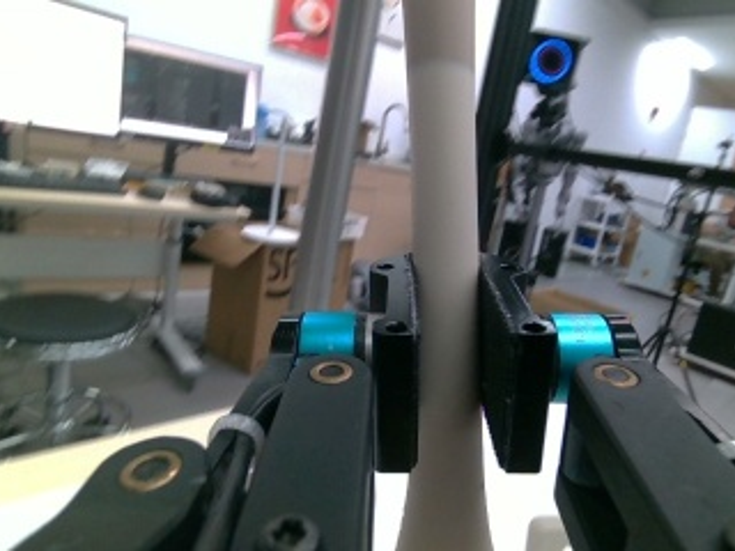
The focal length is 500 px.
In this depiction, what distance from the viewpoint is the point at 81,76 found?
1.488 meters

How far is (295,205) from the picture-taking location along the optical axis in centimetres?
247.5

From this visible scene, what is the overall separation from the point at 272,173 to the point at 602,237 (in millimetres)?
3492

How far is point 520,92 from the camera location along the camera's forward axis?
1.272 m

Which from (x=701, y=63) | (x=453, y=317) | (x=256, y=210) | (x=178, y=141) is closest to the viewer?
(x=453, y=317)

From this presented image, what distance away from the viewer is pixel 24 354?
1039 mm

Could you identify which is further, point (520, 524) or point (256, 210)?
point (256, 210)

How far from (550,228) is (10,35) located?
336.3 centimetres

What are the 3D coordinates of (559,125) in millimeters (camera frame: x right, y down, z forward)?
(495, -387, 1254)

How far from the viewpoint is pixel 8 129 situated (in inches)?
57.74

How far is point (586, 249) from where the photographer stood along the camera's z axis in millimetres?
4820

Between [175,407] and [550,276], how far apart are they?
10.325ft

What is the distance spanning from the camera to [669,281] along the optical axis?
404.4cm

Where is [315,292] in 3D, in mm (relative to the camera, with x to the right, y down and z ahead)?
(-24, 8, 237)

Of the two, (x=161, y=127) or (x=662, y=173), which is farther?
(x=161, y=127)

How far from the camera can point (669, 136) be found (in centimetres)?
508.3

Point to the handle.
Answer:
(442, 113)

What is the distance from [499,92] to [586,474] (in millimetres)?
1386
